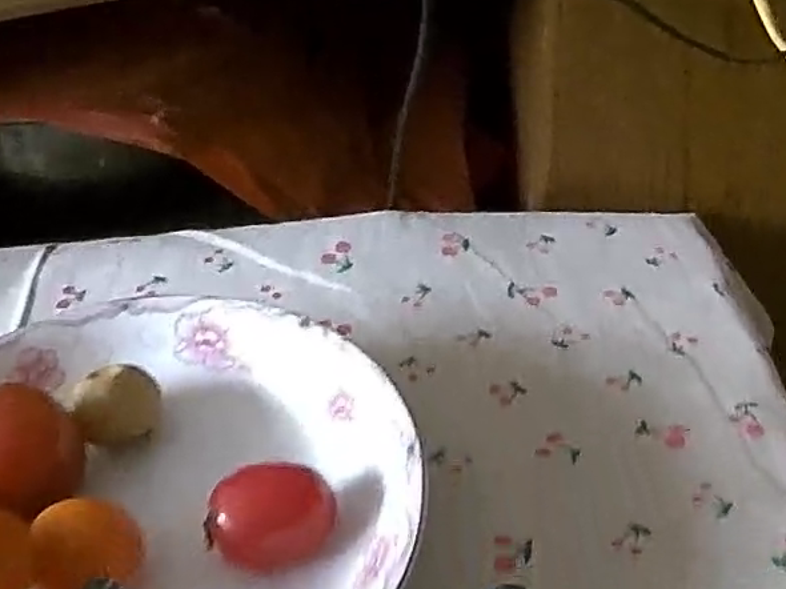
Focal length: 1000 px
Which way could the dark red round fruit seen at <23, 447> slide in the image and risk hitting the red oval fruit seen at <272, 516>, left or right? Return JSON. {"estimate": "right"}
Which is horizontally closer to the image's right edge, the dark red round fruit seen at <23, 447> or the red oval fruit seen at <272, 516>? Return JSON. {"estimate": "the red oval fruit"}
